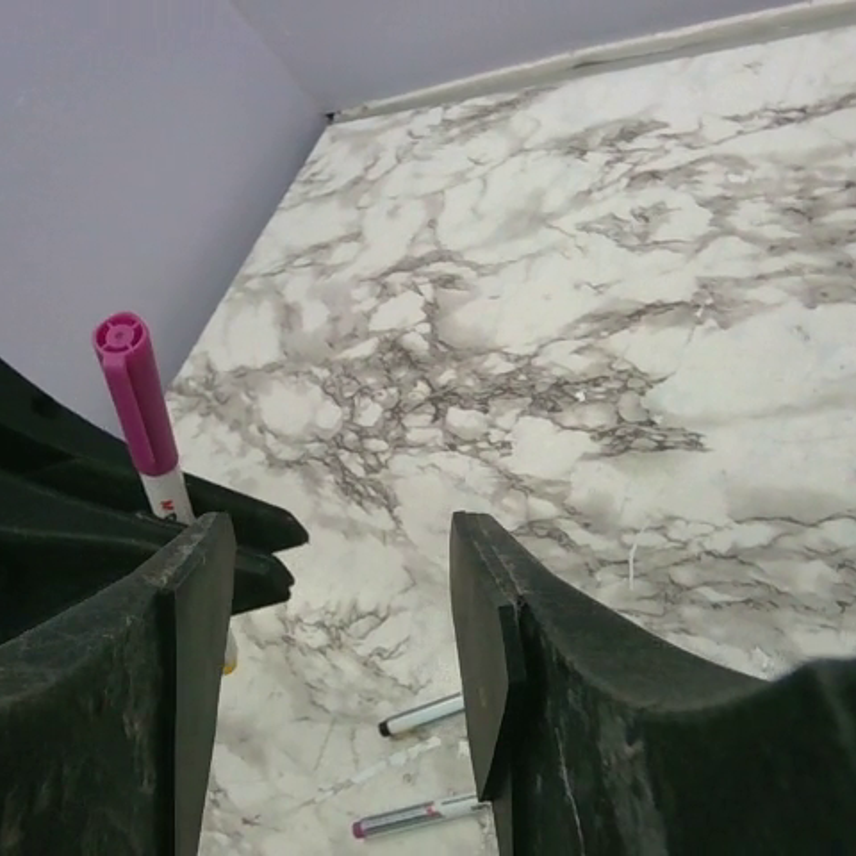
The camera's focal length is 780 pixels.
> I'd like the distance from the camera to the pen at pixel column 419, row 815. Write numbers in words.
sixteen inches
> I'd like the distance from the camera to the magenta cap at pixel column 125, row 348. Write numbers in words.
six inches
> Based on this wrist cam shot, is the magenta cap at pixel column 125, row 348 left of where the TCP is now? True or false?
true
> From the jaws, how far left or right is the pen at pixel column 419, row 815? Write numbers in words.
right: one inch
